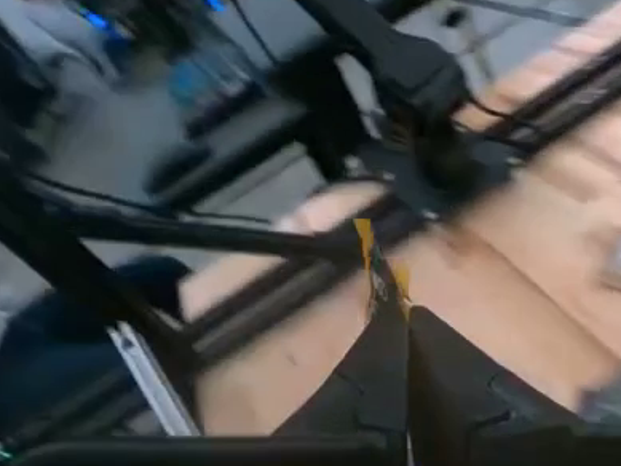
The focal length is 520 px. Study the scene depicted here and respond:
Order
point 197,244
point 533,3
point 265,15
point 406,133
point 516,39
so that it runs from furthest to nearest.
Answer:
point 533,3, point 516,39, point 265,15, point 406,133, point 197,244

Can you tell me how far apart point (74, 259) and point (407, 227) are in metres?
0.326

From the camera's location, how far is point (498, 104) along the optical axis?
65.9cm

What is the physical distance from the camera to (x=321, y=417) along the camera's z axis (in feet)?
0.201

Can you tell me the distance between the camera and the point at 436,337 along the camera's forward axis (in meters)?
0.086

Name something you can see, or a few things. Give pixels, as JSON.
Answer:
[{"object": "thin yellow sachet", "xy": [364, 244]}]

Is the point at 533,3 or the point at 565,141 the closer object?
the point at 565,141

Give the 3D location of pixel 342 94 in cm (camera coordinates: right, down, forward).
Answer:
(5.1, -21.4, 80.5)

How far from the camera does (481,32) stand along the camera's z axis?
9.135 ft

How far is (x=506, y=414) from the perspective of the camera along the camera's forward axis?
0.198ft

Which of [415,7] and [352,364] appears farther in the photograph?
[415,7]

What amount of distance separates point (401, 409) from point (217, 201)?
2.580ft

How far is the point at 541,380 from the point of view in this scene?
1.227ft

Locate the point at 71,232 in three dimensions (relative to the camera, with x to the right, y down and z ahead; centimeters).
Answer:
(-20.2, 0.0, 45.5)

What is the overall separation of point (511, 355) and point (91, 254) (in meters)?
0.369

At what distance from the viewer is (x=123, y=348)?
0.509 metres

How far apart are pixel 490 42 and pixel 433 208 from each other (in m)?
2.470

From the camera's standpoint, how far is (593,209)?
468 millimetres
